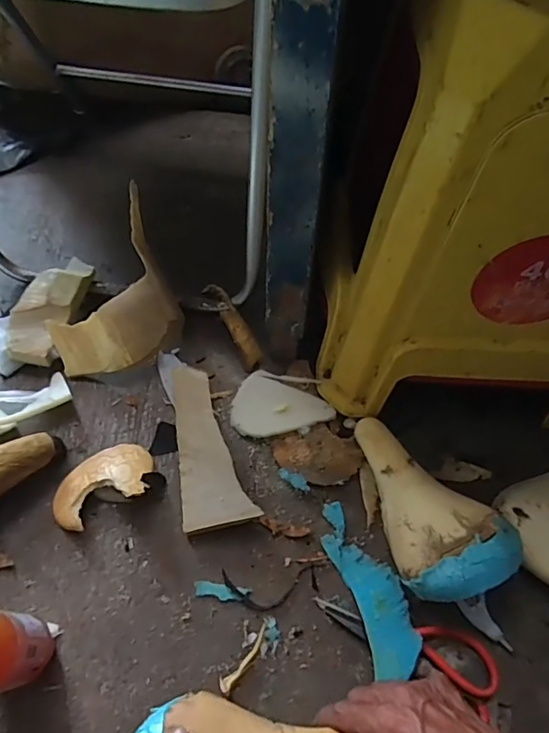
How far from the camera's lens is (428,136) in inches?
15.80

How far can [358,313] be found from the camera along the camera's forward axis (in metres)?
0.58

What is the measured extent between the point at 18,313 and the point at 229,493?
0.39 m

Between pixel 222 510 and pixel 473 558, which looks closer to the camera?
pixel 473 558

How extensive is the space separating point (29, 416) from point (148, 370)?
0.17 meters

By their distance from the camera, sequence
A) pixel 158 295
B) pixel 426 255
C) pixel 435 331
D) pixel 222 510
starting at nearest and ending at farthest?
1. pixel 426 255
2. pixel 435 331
3. pixel 222 510
4. pixel 158 295

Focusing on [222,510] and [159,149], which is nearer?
[222,510]

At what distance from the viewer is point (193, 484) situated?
2.066 feet

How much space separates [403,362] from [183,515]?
321 mm

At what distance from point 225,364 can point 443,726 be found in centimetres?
49.3

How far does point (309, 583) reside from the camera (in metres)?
0.59

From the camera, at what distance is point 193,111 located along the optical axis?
1010mm

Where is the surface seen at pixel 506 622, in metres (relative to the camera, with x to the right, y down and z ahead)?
(0.263, 0.290, 0.573)

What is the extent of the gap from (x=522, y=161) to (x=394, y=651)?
0.49 metres

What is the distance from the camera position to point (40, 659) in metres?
0.50

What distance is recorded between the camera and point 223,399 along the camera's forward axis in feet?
2.33

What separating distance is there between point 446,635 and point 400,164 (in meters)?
0.50

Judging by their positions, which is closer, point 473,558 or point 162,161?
point 473,558

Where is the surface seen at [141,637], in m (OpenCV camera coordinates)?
(-0.146, 0.297, 0.555)

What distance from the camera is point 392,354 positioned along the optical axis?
1.946 ft

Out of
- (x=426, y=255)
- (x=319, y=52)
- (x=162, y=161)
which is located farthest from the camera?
(x=162, y=161)

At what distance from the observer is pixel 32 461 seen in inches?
23.98

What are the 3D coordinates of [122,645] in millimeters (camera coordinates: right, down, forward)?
(-166, 304, 551)
